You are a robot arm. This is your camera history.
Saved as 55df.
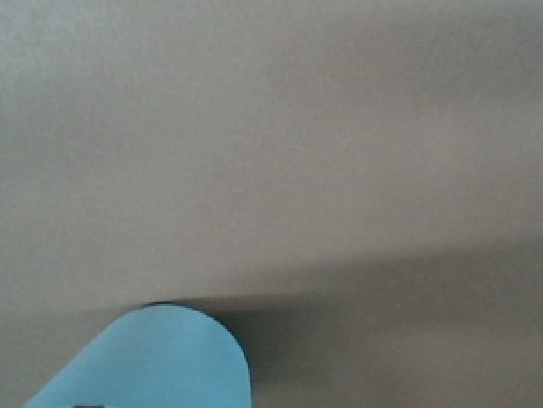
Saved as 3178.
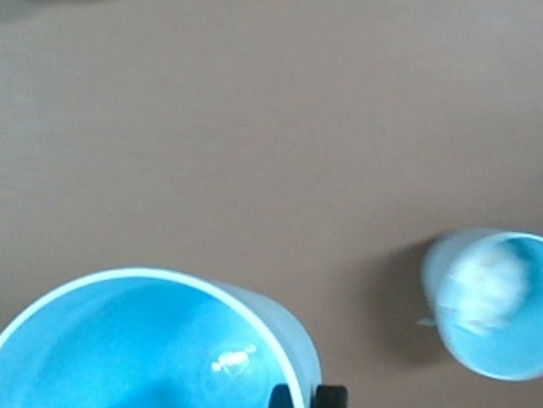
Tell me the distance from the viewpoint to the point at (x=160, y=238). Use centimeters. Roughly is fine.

41

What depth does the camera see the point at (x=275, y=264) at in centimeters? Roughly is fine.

42

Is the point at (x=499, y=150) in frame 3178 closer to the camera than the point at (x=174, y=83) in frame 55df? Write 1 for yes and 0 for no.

0

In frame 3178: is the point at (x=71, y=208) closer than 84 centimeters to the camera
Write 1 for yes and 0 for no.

1

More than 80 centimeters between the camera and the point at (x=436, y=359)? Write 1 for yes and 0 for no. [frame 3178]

0

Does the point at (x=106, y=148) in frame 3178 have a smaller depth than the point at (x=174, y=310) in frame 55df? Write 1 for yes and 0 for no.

0

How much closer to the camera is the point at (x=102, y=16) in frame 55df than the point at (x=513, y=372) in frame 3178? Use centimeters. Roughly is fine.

12

